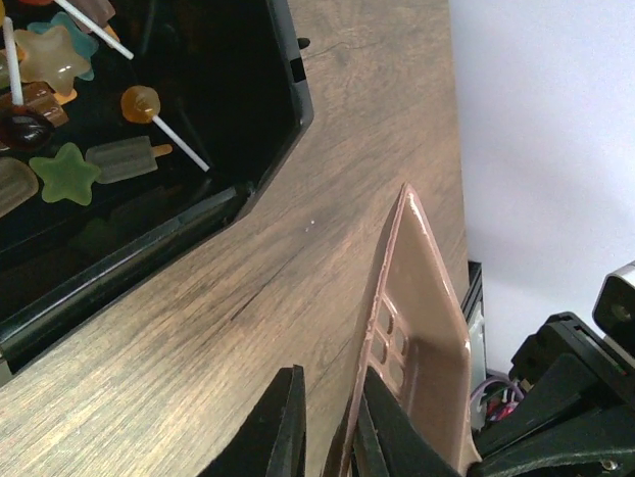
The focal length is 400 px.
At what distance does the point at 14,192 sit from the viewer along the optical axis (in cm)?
13.0

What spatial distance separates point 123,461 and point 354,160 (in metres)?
0.243

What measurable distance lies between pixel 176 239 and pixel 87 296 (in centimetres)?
3.4

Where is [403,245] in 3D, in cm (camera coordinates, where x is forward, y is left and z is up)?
(12.3, -2.7, -0.2)

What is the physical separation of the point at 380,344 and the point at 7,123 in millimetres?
131

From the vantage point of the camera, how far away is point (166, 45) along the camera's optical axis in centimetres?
16.3

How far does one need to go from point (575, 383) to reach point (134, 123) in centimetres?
23.6

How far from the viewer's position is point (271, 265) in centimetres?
24.7

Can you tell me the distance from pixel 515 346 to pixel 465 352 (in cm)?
67.4

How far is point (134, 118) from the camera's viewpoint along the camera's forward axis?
6.26 inches

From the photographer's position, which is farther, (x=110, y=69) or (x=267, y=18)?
(x=110, y=69)

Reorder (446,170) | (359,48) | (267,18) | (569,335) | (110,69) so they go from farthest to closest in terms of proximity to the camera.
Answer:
(446,170) → (359,48) → (569,335) → (110,69) → (267,18)

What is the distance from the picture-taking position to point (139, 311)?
178 millimetres

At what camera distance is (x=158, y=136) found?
0.170m

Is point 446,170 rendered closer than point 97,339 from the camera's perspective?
No

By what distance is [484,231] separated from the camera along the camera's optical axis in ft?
2.084

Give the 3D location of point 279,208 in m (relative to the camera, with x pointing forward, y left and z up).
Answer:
(0.248, 0.023, 0.018)

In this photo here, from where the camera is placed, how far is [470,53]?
1.674 feet

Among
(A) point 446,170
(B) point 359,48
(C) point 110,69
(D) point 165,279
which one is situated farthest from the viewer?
(A) point 446,170

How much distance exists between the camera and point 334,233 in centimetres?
30.1

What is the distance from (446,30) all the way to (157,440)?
47.9 cm

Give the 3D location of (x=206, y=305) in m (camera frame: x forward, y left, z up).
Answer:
(0.209, 0.058, -0.035)

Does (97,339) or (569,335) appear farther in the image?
(569,335)
